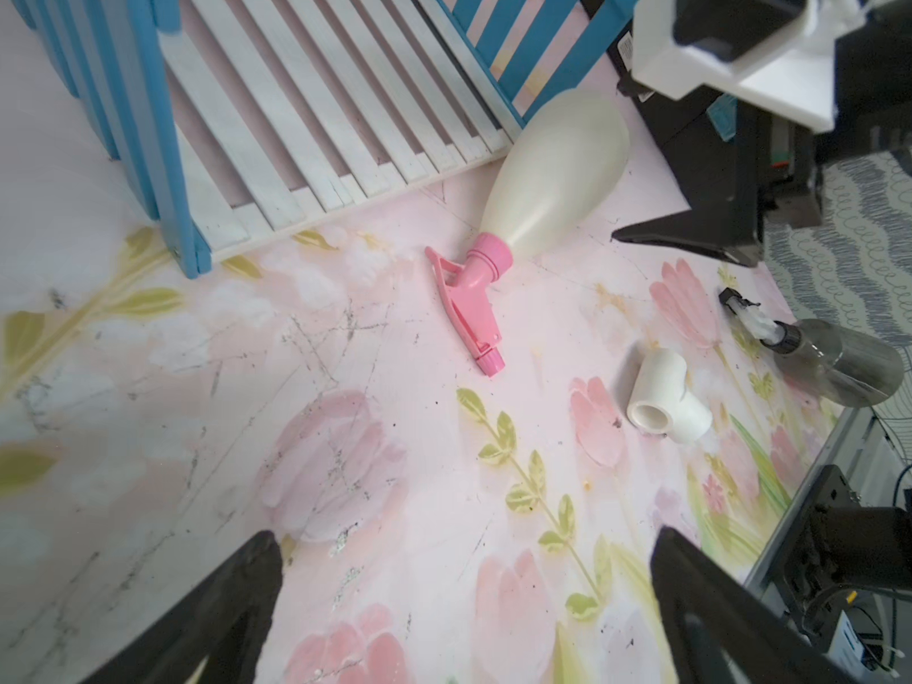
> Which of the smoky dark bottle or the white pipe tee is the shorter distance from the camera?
The white pipe tee.
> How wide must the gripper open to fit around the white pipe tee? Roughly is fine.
6 cm.
